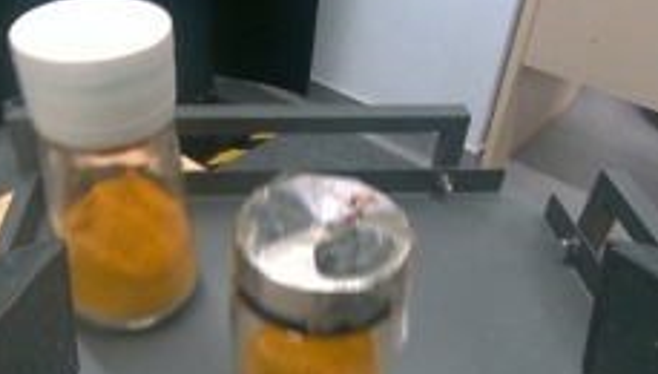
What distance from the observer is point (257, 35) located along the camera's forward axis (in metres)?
1.89

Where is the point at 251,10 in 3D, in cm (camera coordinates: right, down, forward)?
(-23.0, -51.2, 184.0)

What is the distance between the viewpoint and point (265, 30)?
188.7 cm

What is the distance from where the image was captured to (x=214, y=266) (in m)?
0.32

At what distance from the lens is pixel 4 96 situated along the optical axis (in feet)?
5.50

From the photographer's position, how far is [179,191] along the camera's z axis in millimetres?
258

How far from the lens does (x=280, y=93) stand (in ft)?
6.68

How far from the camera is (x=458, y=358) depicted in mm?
285

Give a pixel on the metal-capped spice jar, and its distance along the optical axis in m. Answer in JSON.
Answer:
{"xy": [320, 320], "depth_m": 0.177}

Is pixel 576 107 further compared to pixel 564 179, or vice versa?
pixel 576 107

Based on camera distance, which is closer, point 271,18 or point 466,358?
point 466,358

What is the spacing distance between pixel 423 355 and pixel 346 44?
1718 mm

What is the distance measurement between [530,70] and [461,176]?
141.8cm

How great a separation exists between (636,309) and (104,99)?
0.568ft

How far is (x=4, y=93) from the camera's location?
5.489ft

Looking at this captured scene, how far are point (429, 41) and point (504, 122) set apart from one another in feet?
0.96

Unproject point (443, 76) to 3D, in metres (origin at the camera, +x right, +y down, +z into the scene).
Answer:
(0.307, -0.298, 1.756)

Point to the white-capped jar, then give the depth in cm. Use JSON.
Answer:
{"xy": [104, 156], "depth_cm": 22.2}

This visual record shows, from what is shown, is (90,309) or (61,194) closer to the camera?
(61,194)
